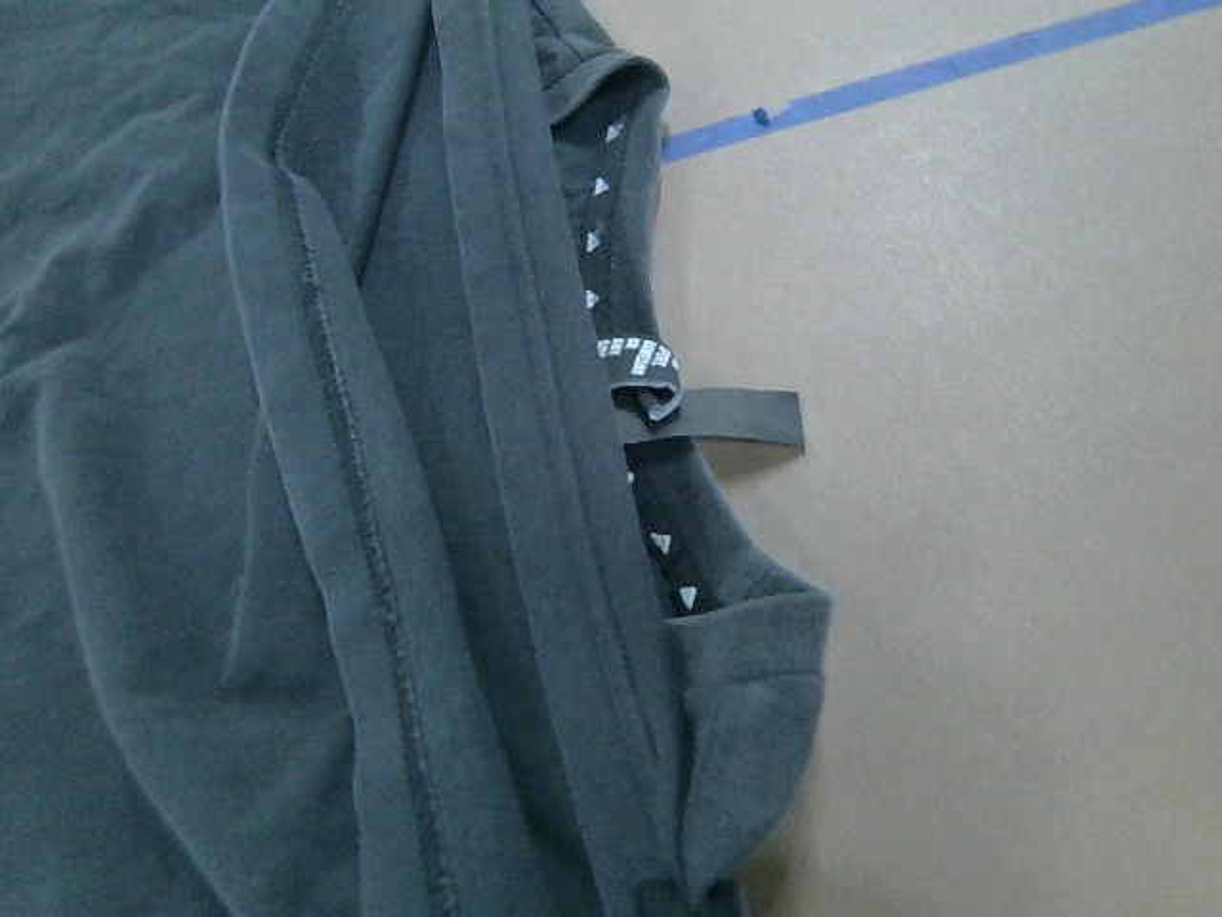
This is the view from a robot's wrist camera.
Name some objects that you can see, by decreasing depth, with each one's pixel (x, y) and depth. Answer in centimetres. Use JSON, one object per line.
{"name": "blue tape strip", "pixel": [1089, 29], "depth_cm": 25.1}
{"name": "dark gray garment", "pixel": [338, 575], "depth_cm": 21.3}

